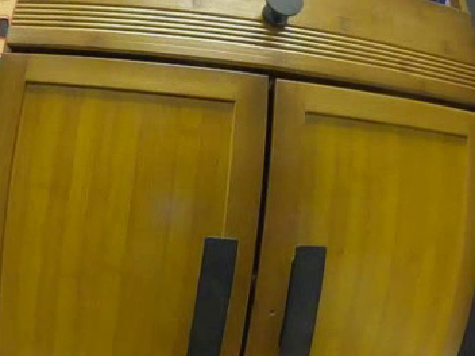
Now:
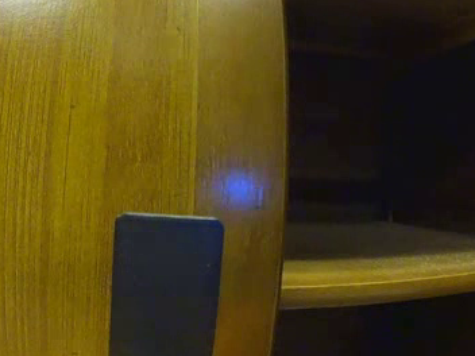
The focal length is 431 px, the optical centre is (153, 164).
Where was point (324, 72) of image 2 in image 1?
hidden
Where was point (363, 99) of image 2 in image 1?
hidden
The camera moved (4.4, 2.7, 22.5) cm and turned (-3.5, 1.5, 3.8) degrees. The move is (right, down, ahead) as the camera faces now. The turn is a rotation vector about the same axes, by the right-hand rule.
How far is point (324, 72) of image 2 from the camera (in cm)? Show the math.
Match in image 1: hidden, so can't triangulate
Depth by eye ≈ 51.8 cm
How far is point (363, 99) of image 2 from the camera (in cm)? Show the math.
Match in image 1: hidden, so can't triangulate
Depth by eye ≈ 52.2 cm
